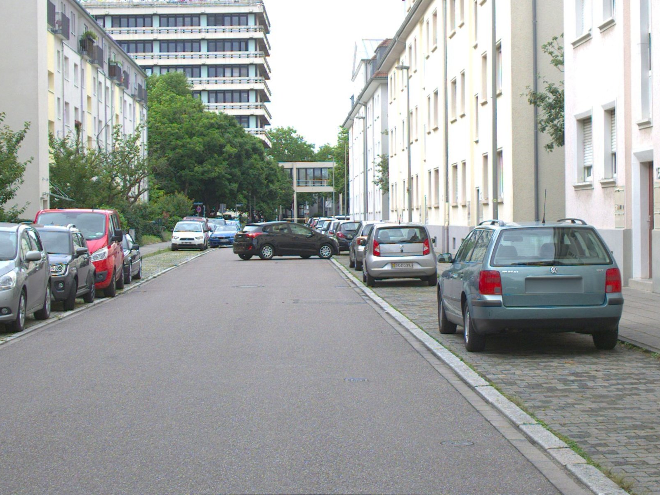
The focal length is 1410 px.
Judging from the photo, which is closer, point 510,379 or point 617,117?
point 510,379

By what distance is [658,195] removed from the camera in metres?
26.1

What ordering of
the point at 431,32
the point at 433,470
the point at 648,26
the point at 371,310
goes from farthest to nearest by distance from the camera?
the point at 431,32 > the point at 648,26 > the point at 371,310 > the point at 433,470

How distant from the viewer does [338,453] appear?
9.28 m

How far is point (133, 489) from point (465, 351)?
8.48 metres

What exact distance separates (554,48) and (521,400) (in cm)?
2761

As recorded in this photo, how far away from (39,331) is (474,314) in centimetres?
754

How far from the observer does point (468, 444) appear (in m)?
9.70

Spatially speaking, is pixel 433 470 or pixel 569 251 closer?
pixel 433 470

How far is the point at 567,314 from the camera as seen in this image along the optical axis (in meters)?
15.2

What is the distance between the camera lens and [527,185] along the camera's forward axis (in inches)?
1510

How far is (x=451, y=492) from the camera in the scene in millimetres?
8054

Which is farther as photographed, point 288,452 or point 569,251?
point 569,251

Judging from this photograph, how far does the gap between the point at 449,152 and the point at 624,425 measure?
45075 mm

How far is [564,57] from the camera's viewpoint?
1509 inches

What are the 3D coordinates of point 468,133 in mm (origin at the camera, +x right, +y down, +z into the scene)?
(4981, -4061, 50885)

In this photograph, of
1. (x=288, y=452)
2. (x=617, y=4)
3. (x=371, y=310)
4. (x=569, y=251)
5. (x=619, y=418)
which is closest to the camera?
(x=288, y=452)

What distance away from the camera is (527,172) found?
38.4 m

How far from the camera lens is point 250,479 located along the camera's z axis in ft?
27.5

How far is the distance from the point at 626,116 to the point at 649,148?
2.24 metres

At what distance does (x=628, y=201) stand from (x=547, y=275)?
1257 centimetres

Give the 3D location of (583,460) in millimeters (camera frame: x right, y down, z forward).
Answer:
(1608, 1343, 8992)

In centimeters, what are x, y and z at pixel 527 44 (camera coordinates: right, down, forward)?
(533, -545, 3829)
